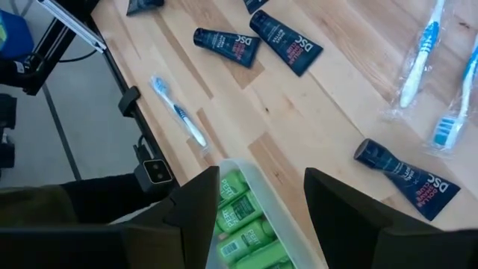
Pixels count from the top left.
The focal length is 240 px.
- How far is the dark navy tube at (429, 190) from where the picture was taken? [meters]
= 0.251
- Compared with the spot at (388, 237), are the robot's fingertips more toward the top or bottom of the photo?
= top
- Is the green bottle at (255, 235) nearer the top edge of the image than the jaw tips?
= no
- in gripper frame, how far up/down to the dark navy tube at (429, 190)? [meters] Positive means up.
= -0.086
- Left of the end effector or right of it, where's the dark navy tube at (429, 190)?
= right
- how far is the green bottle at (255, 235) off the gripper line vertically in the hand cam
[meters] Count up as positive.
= -0.182
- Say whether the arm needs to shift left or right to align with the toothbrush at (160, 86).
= left
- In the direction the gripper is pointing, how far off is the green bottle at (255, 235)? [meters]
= 0.160
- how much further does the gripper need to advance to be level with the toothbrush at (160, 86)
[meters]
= 0.340
